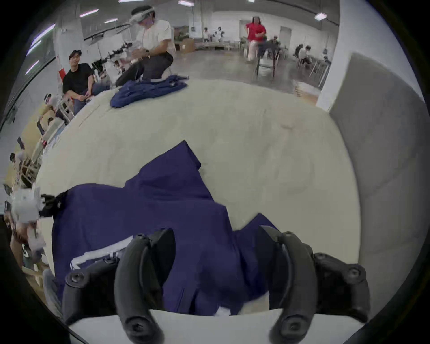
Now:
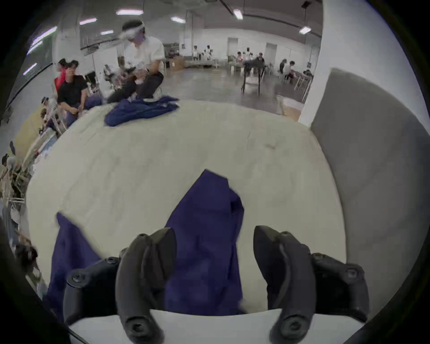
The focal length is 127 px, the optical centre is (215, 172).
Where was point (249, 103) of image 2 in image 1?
[263, 84]
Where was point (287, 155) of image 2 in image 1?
[305, 139]
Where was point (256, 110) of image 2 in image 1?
[272, 90]
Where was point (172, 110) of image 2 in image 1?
[180, 89]
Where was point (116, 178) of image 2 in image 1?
[119, 161]
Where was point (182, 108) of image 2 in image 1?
[191, 87]
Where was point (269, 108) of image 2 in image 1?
[285, 90]
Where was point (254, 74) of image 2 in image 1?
[268, 56]
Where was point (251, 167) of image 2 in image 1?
[266, 149]
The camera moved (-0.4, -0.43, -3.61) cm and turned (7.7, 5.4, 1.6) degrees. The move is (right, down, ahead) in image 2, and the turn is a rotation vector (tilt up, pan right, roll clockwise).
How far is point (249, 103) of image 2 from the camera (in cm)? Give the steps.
Match in image 1: (263, 84)
Lens distortion: too large to triangulate
Estimated depth ≈ 201.6 cm
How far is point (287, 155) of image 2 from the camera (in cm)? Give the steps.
Match in image 1: (305, 139)
Lens distortion: too large to triangulate
Estimated depth ≈ 38.9 cm
